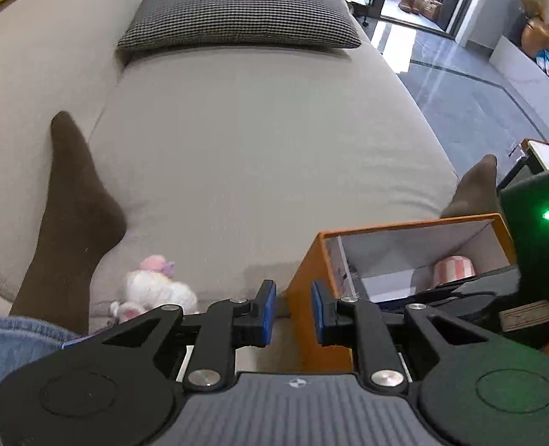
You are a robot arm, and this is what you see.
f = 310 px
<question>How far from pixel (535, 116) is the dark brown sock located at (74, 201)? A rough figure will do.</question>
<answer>247cm</answer>
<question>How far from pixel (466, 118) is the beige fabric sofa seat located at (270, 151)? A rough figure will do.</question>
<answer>149cm</answer>
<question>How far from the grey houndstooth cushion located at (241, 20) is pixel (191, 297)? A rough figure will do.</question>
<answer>53cm</answer>
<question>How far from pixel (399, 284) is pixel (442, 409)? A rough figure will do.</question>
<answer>30cm</answer>
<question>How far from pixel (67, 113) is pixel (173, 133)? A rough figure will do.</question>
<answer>16cm</answer>
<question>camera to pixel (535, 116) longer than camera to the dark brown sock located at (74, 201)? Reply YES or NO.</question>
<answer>YES</answer>
